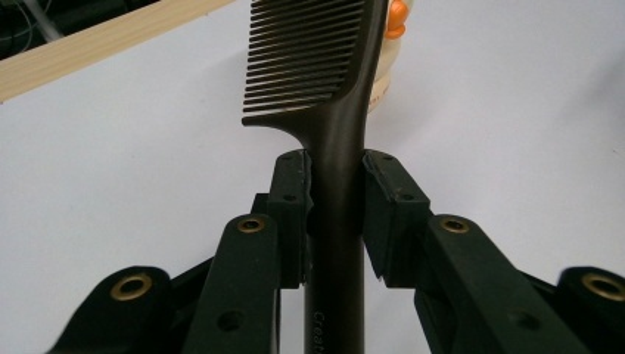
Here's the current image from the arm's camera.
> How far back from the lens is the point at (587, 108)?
It's about 27.9 cm away.
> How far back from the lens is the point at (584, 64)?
It's about 31.6 cm away.
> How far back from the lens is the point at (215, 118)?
It's about 25.4 cm away.
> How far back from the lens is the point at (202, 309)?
It's about 5.2 cm away.
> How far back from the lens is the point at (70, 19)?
It's about 142.7 cm away.
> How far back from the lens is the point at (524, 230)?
It's about 20.9 cm away.
